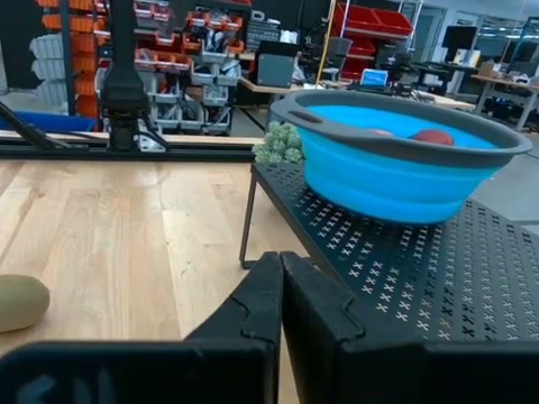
| the olive-tan oval fruit near (1, 302) left-right offset (cm; use signs: + is right) | -22 |
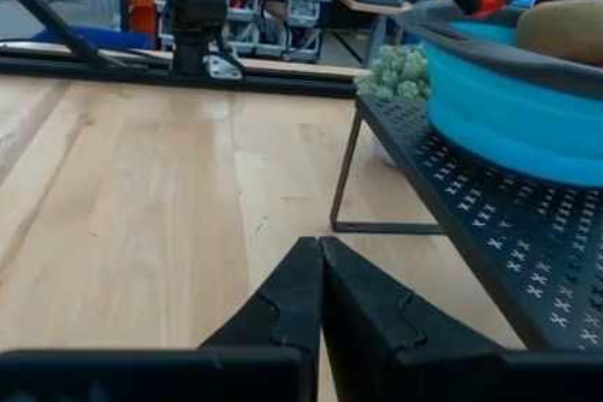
| the blue bowl near (575, 123) left-right offset (cm; use signs: + is right) | +15 |
